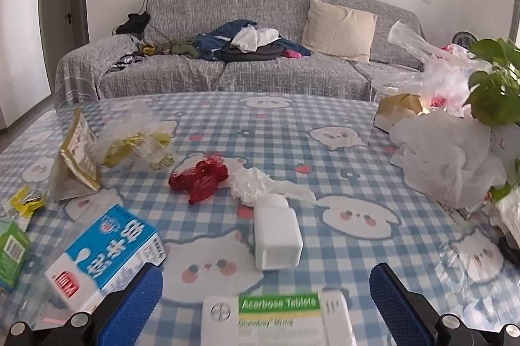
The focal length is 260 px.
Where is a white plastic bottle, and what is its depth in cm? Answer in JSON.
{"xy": [277, 237], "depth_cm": 21.7}
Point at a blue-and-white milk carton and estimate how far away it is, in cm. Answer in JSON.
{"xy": [107, 253], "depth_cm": 18.7}
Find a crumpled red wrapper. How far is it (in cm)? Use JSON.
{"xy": [201, 176], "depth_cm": 30.6}
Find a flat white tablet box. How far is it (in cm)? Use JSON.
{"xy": [279, 331], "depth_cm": 17.0}
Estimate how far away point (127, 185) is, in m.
0.315
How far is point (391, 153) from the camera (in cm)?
42.3
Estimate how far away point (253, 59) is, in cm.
107.3
